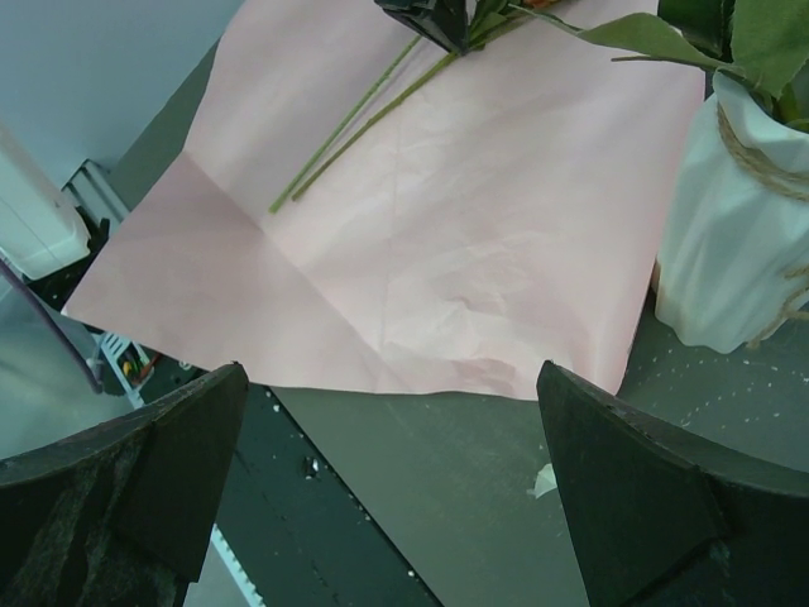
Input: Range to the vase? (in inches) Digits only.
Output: 7.7
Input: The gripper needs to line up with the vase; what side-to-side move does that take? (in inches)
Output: 5.3 right
